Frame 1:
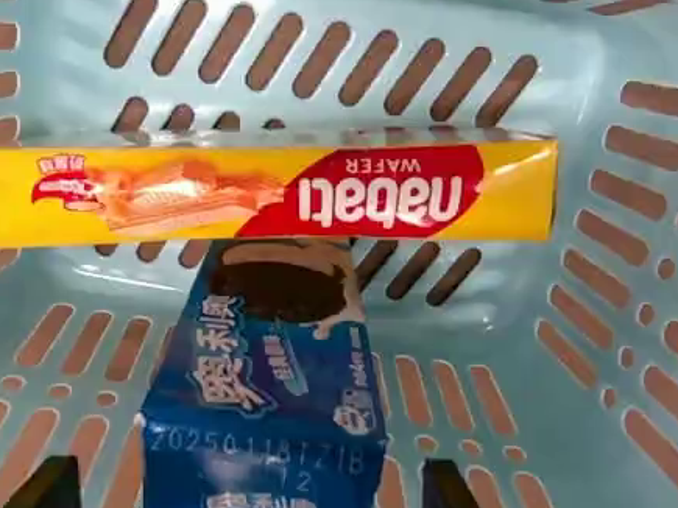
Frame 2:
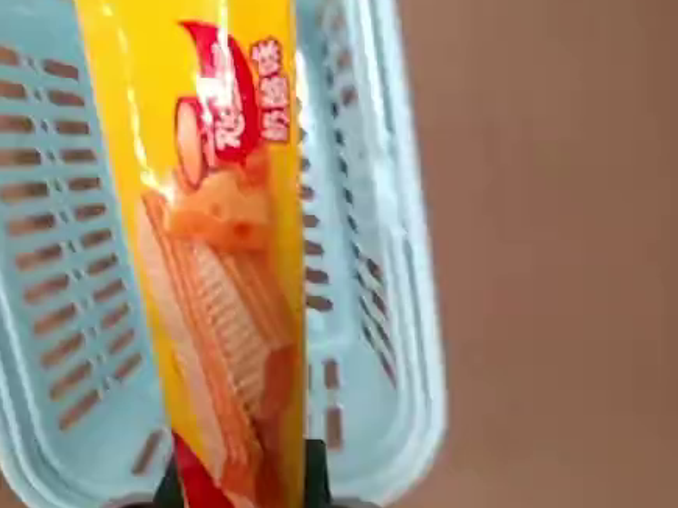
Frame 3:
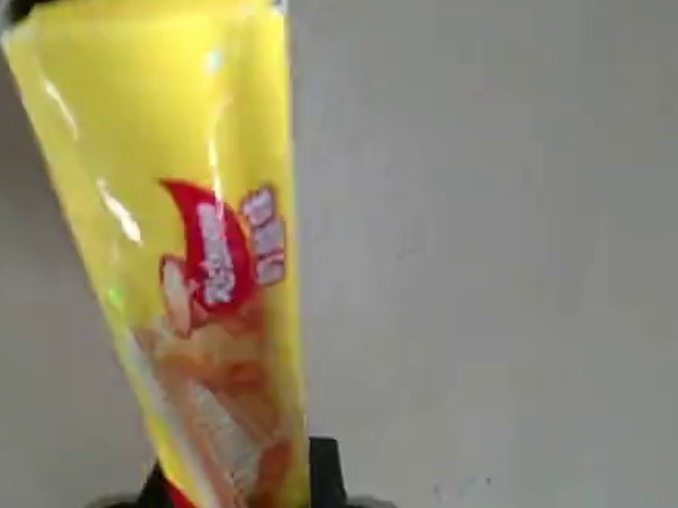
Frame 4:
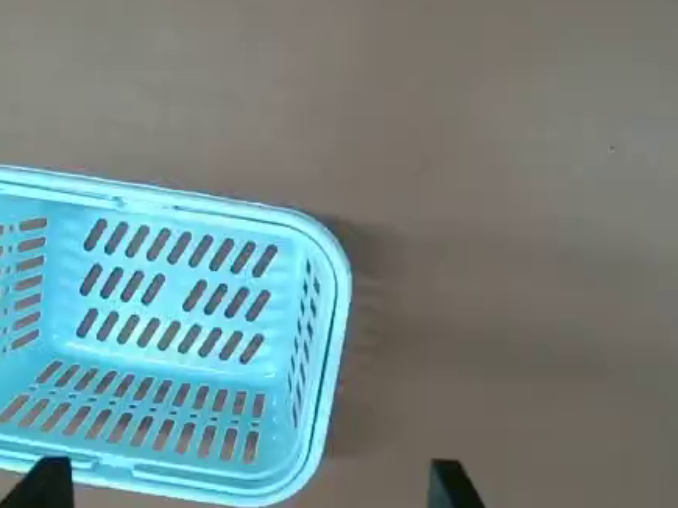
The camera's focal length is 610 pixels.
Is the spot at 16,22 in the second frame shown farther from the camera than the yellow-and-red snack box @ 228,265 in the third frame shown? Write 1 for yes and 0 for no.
1
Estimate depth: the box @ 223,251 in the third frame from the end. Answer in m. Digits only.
0.080
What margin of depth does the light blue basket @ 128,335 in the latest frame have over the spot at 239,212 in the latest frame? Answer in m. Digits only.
0.193
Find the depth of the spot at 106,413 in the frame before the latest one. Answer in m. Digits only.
0.217
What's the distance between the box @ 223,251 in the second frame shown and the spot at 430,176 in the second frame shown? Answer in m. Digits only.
0.392
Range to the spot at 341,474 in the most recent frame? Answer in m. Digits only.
0.652
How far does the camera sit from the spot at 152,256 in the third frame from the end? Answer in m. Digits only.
0.080
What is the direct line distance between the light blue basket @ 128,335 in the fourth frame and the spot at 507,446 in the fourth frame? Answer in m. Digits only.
0.420
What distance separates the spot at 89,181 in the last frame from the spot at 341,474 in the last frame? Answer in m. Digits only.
0.415
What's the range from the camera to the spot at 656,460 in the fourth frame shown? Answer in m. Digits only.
0.667
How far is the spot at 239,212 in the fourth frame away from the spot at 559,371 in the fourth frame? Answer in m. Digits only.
0.403
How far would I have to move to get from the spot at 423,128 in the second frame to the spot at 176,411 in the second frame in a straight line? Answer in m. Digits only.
0.390
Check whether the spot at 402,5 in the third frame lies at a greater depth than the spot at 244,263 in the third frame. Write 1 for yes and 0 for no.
1
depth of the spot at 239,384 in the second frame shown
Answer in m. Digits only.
0.088
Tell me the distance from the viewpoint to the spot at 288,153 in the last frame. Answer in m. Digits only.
0.596
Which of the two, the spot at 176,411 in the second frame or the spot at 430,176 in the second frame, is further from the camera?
spot at 430,176 in the second frame
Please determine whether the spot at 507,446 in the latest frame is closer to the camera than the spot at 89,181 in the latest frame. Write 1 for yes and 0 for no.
0
